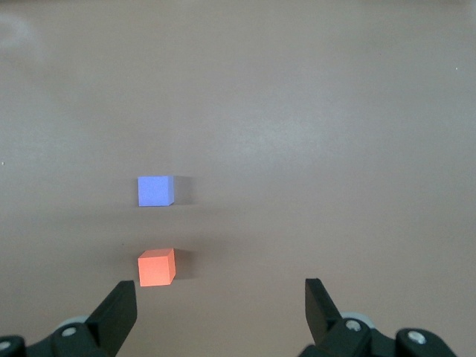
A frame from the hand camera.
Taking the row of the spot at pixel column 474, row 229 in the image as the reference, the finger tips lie below it.
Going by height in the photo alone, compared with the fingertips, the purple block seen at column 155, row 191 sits higher.
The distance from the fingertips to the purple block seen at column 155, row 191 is 44.5 cm.
